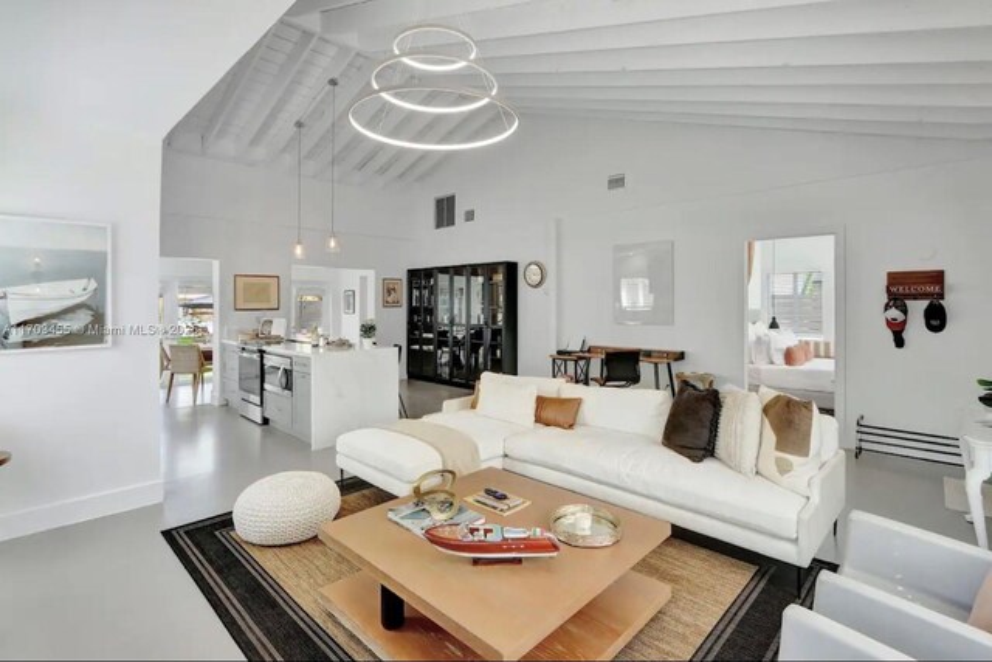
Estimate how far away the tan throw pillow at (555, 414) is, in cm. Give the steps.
Edge pixels: (534, 412), (579, 412)
Physical size ~ 35.1 cm
Size in pixels = 579 - 534 = 45 px
Focal length ~ 500 px
Distance from the camera = focal length * physical size / size in pixels = 500 * 35.1 / 45 = 390.0 cm
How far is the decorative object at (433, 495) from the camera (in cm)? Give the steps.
Edge pixels: (438, 469), (438, 521)
Physical size ~ 25.6 cm
Size in pixels = 521 - 469 = 52 px
Distance from the camera = focal length * physical size / size in pixels = 500 * 25.6 / 52 = 246.2 cm
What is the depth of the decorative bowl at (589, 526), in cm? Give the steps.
Edge pixels: (550, 526), (619, 526)
Physical size ~ 31.1 cm
Size in pixels = 619 - 550 = 69 px
Distance from the camera = focal length * physical size / size in pixels = 500 * 31.1 / 69 = 225.4 cm
